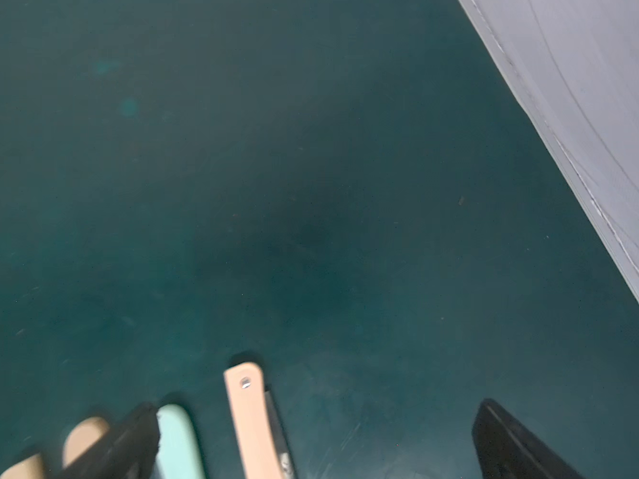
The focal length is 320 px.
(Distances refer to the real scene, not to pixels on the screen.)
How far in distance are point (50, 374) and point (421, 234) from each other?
272mm

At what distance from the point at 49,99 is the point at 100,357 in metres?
0.203

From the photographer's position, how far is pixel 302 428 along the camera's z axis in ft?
0.680

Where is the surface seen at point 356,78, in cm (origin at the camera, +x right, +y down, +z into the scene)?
(3.1, -12.9, 27.9)

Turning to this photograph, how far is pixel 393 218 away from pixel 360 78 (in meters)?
0.121

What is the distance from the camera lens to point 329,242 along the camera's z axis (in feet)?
0.788

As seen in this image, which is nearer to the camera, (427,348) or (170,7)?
(427,348)

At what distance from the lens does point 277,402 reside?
0.690ft

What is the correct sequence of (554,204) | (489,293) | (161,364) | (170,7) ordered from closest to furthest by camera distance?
(161,364)
(489,293)
(554,204)
(170,7)

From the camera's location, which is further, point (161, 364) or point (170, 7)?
point (170, 7)

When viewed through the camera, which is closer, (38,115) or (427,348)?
(427,348)

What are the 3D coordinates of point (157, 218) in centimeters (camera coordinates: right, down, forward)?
(-12.2, -1.5, 23.6)

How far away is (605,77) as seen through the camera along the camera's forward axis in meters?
0.262

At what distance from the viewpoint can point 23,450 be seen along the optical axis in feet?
0.628

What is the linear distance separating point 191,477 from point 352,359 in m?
0.120

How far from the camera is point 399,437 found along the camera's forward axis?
21.0cm

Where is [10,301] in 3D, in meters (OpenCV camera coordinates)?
(-0.216, 0.041, 0.213)

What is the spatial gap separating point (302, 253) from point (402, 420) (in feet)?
0.403

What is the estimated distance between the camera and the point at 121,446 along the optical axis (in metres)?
0.075

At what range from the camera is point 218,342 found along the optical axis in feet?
0.711

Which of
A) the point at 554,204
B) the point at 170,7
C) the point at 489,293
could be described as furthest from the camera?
the point at 170,7

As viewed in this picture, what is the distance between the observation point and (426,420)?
0.214 metres

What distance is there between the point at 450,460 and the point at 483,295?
0.104 metres
